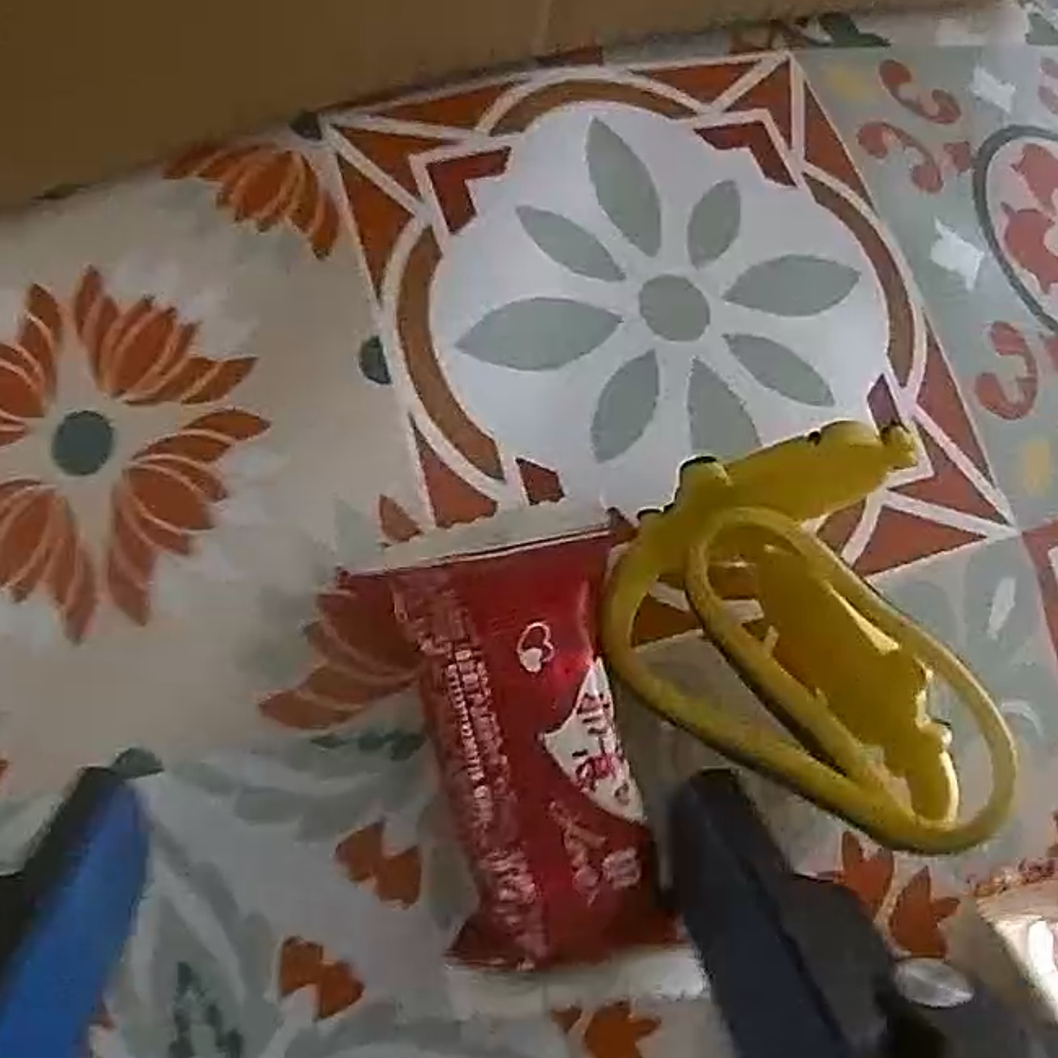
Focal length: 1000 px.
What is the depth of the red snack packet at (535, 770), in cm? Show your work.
Real span ≈ 5.2 cm
Edges: (492, 551), (573, 964)
Span in the image = √((573 - 492)² + (964 - 551)²) = 421 px
Depth = focal length · real span / span in the image = 1000 · 5.2 / 421 = 12.4 cm
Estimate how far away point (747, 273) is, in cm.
15.2
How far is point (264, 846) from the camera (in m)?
0.127
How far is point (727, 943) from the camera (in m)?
0.094
